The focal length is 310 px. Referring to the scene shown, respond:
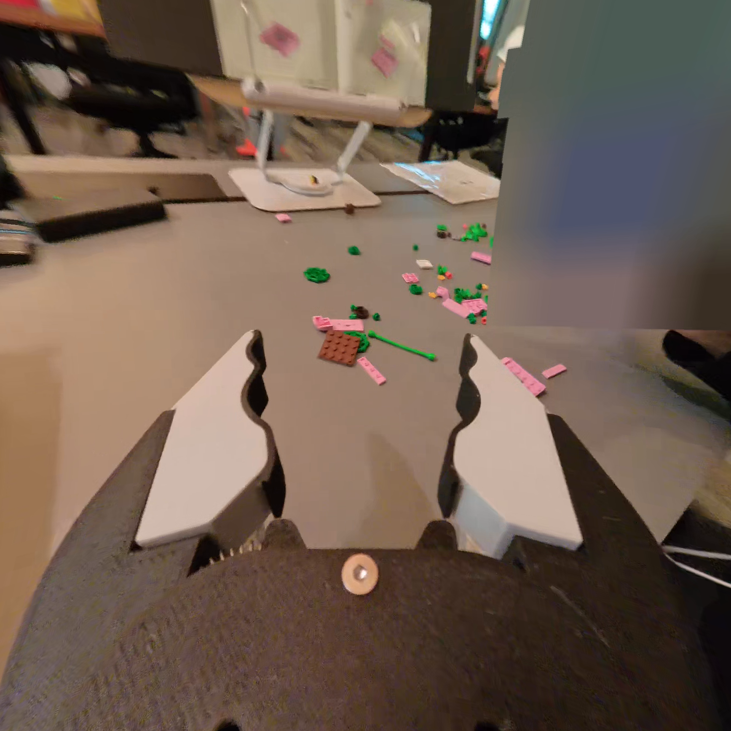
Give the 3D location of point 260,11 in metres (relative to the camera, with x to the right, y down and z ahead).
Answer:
(-0.113, -0.379, 0.329)

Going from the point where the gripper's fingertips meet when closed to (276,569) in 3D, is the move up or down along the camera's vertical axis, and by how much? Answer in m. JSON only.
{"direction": "down", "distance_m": 0.048}

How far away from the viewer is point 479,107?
188.6 cm

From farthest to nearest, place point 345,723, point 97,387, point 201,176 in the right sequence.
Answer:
point 201,176 > point 97,387 > point 345,723

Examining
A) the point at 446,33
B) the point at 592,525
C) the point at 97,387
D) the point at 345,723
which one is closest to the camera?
the point at 345,723

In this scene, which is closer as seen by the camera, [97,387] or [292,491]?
[292,491]

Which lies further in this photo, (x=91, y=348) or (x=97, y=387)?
(x=91, y=348)

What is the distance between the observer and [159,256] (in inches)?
13.19

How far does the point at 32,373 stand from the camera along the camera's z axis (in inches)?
8.60

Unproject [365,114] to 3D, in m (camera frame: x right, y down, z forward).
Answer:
(0.000, -0.337, 0.411)

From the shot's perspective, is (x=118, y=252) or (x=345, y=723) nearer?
(x=345, y=723)

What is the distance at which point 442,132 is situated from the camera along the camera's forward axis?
7.760 feet

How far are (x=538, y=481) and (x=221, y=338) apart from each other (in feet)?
0.873

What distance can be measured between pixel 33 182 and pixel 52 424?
1.328 feet

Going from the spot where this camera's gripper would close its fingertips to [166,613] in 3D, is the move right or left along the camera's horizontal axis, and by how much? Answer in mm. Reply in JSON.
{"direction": "left", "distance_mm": 30}

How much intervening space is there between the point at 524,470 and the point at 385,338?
23.8cm

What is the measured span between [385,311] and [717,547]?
0.985ft

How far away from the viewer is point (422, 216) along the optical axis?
1.780 feet

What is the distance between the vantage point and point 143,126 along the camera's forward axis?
1638mm

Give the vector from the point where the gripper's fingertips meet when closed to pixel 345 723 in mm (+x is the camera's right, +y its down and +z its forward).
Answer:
(-2, 57, -116)

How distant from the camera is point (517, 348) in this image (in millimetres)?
333

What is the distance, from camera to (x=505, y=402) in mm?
92

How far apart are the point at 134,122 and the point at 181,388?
2.153 m

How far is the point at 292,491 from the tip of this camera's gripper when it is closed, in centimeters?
11.4

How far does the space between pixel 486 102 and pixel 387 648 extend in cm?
274.5

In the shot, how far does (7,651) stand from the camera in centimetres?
13.1

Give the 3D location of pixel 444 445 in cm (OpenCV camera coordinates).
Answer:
(6.1, 6.2, 23.7)
